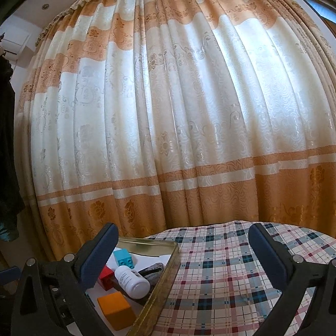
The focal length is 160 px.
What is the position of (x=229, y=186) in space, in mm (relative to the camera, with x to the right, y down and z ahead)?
(191, 56, 472)

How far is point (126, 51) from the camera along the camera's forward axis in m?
0.634

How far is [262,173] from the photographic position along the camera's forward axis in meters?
0.460

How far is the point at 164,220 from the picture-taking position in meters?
0.545

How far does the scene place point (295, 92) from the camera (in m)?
0.452

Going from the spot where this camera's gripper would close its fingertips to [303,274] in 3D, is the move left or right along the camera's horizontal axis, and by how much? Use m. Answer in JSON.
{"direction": "right", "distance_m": 0.047}

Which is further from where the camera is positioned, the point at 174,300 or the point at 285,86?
the point at 285,86

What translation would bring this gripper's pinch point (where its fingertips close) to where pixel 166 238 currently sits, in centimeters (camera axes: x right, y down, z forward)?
(-2.0, 15.0, 28.6)

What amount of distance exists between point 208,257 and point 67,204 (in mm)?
692

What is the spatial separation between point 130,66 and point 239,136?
1.911 feet

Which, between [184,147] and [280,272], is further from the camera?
[184,147]

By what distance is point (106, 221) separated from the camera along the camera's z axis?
0.658m

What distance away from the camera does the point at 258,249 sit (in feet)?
0.255

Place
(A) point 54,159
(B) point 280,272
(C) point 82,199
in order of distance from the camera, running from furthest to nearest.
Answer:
1. (A) point 54,159
2. (C) point 82,199
3. (B) point 280,272

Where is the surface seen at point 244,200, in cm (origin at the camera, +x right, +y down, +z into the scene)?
(23.2, 9.7, 43.9)

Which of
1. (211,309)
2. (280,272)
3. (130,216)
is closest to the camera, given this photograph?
(280,272)

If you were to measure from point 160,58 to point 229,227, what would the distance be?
2.119 feet

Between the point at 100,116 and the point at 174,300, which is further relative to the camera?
the point at 100,116

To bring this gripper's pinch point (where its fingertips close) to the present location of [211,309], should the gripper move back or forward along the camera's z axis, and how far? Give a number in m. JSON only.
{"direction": "forward", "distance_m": 0.026}

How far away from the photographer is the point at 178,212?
53.2cm

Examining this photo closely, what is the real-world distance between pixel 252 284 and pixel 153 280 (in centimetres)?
16.2

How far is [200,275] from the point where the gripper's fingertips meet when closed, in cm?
19.7

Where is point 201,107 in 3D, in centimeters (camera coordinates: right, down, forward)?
(10.7, -19.8, 48.7)

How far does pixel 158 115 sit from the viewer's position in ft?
1.789

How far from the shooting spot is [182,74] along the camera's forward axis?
19.41 inches

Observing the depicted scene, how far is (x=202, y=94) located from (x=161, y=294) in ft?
1.776

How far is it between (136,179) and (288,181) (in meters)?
0.603
